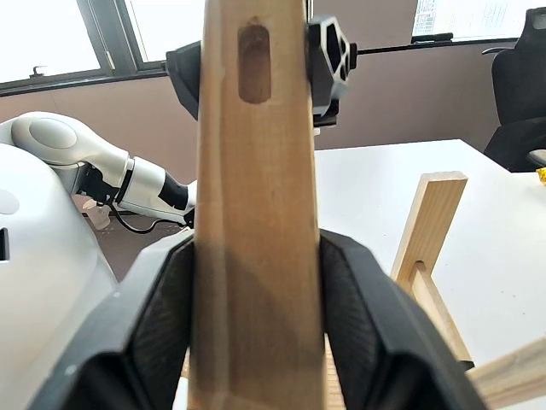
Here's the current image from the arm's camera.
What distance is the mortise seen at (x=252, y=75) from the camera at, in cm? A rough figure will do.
About 9 cm from the camera.

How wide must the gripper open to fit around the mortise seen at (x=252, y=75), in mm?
Maybe 12 mm.

